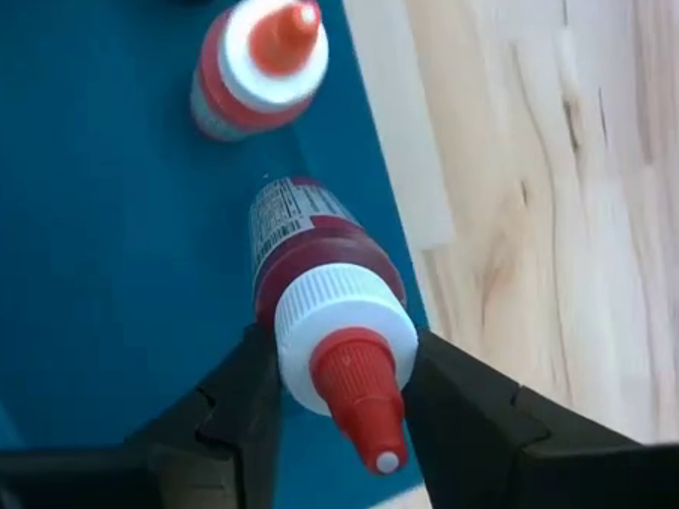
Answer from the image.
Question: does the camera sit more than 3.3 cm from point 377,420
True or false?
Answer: true

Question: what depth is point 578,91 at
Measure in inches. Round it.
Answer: 11 in

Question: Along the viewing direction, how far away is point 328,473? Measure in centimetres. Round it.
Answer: 21 cm

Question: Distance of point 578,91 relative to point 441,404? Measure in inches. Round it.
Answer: 10 in

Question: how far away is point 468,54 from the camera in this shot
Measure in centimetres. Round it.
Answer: 25 cm

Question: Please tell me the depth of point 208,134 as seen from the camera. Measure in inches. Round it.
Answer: 8 in

